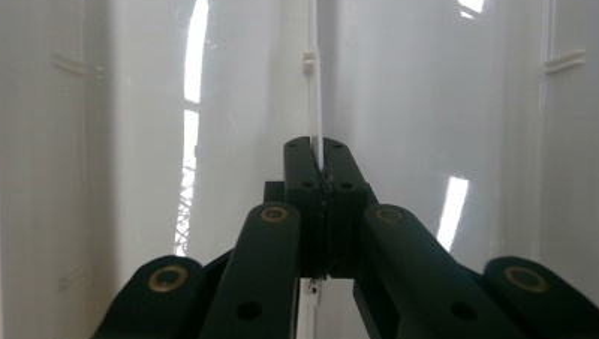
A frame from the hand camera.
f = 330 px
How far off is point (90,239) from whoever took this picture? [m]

0.180 m.

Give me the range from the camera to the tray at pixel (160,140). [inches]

7.2 in.

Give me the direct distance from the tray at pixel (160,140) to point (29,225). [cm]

7.2 cm.

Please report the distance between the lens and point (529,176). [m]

0.177 m.

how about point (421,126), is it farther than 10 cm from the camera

Yep.

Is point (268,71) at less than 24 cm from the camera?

Yep.

